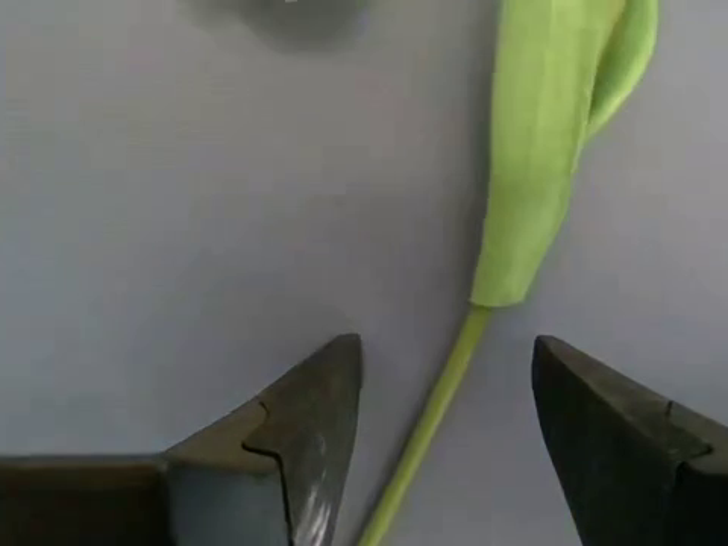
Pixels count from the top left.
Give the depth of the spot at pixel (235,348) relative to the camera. 11.1cm
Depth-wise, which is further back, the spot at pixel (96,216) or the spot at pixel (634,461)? the spot at pixel (96,216)
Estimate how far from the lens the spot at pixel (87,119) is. 9.8cm
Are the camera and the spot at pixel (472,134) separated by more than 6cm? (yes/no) yes
